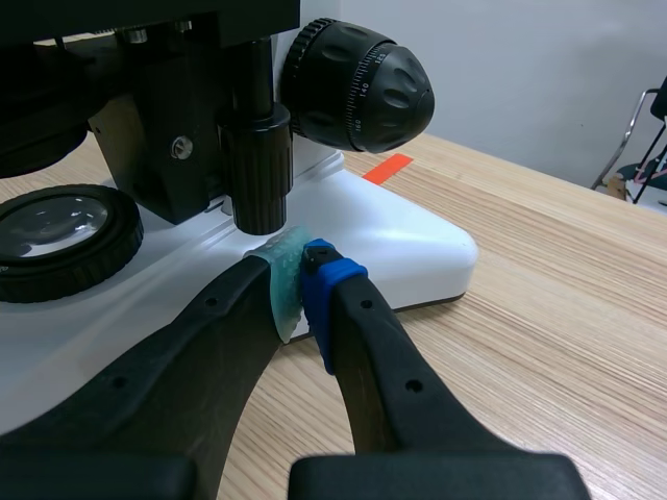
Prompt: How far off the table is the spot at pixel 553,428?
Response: 0.0 centimeters

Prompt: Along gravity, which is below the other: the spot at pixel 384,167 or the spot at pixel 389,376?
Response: the spot at pixel 384,167

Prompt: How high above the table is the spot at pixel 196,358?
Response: 12.2 centimeters

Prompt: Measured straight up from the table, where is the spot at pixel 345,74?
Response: 13.7 centimeters

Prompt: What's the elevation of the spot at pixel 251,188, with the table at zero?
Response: 10.8 centimeters

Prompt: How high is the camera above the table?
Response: 18.9 centimeters

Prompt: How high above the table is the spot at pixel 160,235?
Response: 7.3 centimeters

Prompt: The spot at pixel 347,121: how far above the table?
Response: 12.0 centimeters

